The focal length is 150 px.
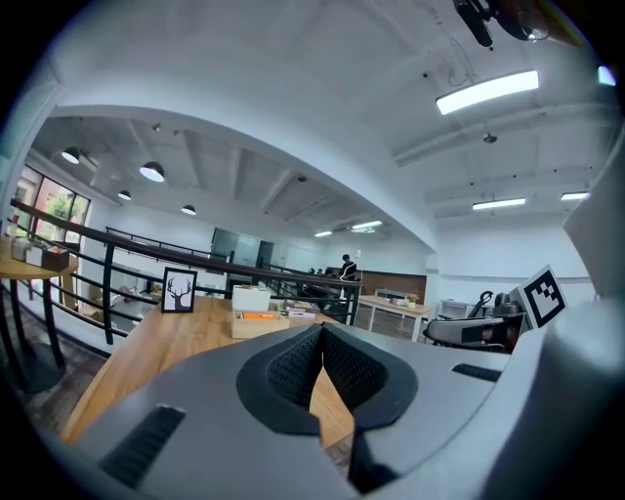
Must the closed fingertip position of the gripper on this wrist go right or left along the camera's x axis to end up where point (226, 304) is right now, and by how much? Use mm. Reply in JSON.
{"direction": "left", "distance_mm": 575}

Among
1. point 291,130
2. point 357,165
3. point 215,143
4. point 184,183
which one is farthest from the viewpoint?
point 184,183

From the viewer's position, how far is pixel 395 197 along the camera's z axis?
2540mm

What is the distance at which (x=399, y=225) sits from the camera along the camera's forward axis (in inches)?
103.04

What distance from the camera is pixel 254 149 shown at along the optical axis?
131.9cm

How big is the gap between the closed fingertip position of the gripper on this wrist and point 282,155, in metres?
1.701

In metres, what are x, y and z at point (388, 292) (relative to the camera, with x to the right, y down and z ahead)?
(2.432, 1.457, 4.696)

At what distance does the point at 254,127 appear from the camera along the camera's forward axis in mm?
1164

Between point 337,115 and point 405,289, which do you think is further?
point 405,289

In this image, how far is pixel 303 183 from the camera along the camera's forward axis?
14.005 feet

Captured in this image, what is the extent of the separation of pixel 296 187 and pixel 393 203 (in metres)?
3.172

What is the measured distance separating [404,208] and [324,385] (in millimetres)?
3198

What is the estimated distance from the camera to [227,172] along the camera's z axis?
13.816 feet

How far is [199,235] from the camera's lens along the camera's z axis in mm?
5445

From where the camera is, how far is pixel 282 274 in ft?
4.468

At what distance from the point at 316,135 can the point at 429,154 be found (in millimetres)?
2134

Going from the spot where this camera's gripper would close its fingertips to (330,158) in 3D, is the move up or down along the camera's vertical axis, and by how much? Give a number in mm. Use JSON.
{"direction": "up", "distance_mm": 1199}

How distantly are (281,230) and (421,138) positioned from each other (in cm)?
632.2

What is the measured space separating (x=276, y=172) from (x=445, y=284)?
6.078 m

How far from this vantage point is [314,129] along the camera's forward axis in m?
1.599

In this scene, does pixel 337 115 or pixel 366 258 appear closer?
pixel 337 115

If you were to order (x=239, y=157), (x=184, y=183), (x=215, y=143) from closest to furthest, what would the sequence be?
(x=215, y=143), (x=239, y=157), (x=184, y=183)

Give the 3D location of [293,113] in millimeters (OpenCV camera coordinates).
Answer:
(-288, -1672, 1430)

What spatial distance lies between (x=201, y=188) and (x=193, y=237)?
2131 mm

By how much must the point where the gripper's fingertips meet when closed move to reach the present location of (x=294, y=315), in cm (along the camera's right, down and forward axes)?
(-15.2, 36.9, 78.7)

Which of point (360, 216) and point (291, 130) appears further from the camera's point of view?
point (360, 216)

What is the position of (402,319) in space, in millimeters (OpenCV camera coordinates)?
(2554, 2085, 3829)
